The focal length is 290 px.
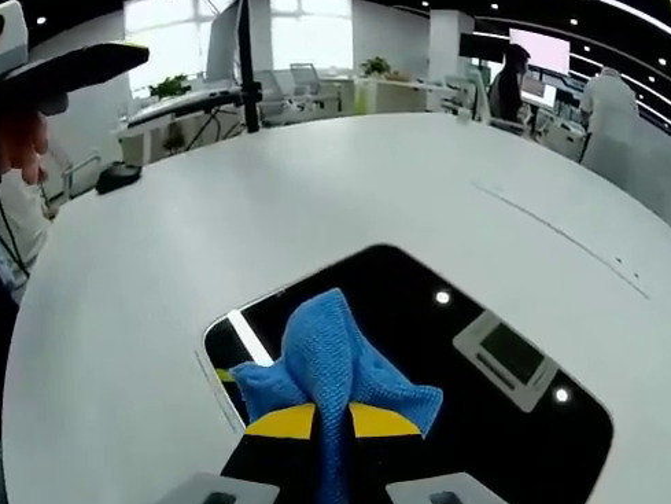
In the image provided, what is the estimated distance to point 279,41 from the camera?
12.143 feet

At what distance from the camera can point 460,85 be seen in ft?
11.29

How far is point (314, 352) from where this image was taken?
0.387 ft

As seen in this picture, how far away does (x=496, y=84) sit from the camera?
1660 millimetres

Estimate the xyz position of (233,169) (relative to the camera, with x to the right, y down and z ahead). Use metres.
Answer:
(-0.149, -0.126, 0.402)

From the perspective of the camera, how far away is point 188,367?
0.14 metres

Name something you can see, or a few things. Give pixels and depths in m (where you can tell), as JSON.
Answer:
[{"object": "dark rectangular mirror", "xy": [479, 393]}, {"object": "white table", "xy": [273, 202], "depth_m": 0.305}, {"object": "blue cleaning cloth", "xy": [331, 352], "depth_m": 0.118}]

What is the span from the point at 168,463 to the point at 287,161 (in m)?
0.40

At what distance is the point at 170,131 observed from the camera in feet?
8.88

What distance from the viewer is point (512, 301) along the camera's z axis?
7.35 inches

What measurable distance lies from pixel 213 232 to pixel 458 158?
0.41 m

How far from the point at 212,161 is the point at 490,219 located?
0.43m

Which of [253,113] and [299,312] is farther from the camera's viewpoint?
[253,113]

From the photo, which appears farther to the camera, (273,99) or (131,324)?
(273,99)

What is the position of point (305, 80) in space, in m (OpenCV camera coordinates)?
(-0.376, -2.389, 3.489)

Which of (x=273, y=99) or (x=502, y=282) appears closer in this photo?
(x=502, y=282)

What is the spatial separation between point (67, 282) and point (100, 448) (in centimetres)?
19.8

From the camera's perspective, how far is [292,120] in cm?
284.7
